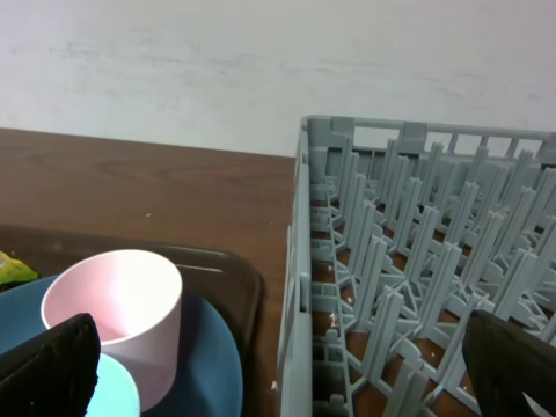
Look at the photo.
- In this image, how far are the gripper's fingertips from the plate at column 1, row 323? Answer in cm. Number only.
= 24.4
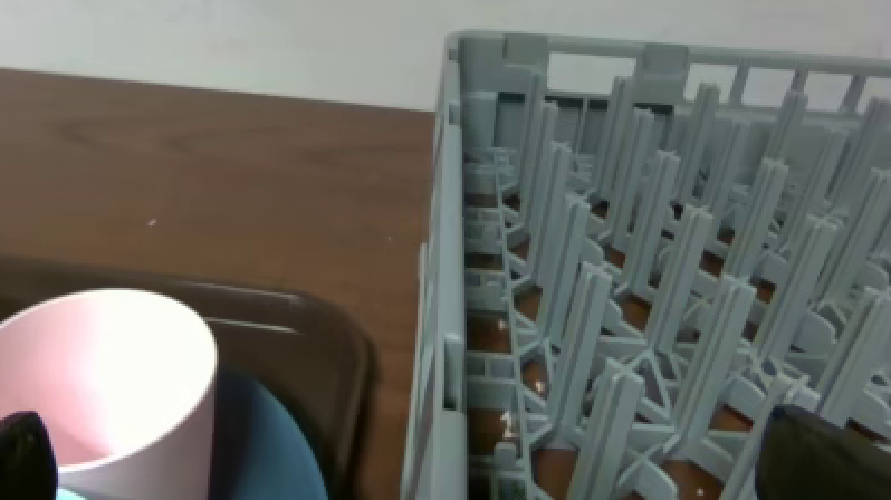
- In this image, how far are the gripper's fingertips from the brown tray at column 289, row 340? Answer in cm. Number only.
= 27.0
